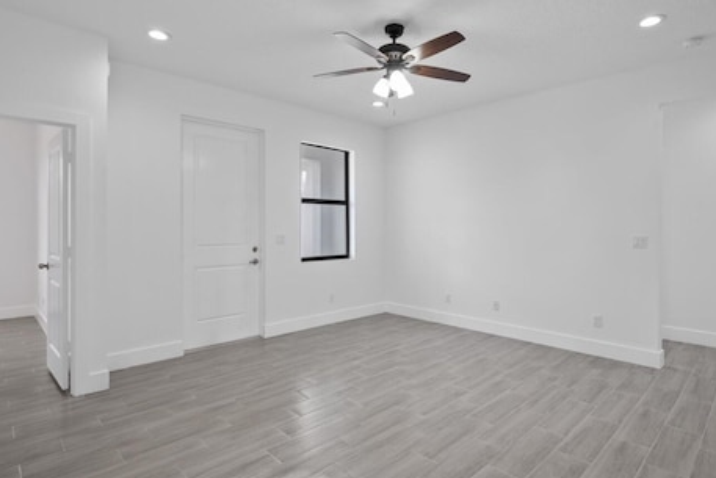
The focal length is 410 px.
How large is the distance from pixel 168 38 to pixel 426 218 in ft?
12.4

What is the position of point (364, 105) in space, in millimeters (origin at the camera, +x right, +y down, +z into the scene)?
(98, -1710, 5110)

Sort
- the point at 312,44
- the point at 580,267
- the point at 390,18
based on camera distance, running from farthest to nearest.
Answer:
the point at 580,267 → the point at 312,44 → the point at 390,18

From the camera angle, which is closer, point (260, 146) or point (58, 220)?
point (58, 220)

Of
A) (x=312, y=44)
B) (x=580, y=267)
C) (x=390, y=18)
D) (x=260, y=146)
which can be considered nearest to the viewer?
(x=390, y=18)

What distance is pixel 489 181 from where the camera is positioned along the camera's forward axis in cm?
500

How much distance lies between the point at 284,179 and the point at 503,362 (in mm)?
3302

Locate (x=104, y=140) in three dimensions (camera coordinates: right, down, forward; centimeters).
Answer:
(-205, -81, 342)

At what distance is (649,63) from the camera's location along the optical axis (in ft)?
11.7

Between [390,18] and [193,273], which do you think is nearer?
[390,18]

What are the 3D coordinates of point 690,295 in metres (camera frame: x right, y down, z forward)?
(3.84, 0.64, 4.45)

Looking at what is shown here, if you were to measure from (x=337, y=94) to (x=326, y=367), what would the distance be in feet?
9.84

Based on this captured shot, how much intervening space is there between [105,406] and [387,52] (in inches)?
132

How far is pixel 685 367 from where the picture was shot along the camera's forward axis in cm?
369

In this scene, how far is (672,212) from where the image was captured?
14.9ft

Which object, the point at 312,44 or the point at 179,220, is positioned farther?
the point at 179,220

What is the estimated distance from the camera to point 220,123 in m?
4.61

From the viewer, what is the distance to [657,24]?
2.82 meters

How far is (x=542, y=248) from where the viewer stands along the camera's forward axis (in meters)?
4.51

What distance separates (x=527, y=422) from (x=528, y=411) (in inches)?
7.3

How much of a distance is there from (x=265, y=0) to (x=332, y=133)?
292cm

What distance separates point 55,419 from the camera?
3.01 meters

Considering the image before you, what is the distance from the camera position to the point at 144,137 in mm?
4067
